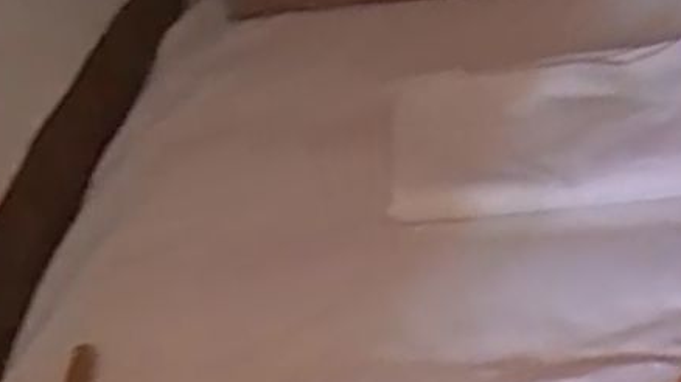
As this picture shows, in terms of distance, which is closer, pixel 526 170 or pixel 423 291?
pixel 423 291

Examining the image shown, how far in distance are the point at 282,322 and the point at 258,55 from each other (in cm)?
47.3

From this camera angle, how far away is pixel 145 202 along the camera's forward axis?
0.925 meters

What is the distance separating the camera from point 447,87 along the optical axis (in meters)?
0.980

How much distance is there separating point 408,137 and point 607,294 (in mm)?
256

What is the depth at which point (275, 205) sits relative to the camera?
91.0 cm

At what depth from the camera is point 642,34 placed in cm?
111.4

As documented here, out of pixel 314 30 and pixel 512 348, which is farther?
pixel 314 30

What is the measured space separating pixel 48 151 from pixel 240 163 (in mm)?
186

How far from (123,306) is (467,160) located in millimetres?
341

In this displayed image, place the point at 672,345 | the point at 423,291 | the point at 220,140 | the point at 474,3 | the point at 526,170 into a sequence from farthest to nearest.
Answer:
the point at 474,3 → the point at 220,140 → the point at 526,170 → the point at 423,291 → the point at 672,345

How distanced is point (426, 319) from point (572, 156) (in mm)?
237

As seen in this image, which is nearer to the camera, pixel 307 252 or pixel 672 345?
pixel 672 345

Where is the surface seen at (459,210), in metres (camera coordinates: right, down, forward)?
(0.110, 0.018, 0.875)

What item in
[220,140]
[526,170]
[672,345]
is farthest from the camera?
[220,140]

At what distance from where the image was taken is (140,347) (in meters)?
0.769

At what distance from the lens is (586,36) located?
110.6 centimetres

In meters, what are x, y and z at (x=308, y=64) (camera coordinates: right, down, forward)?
(-0.038, -0.150, 1.127)

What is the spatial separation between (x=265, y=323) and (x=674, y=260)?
1.135 ft

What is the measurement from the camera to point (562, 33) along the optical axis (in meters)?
1.113

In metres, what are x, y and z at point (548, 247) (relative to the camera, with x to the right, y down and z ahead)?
(0.183, 0.050, 0.835)

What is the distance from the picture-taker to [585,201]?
0.864 meters

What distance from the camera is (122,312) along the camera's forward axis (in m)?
0.798
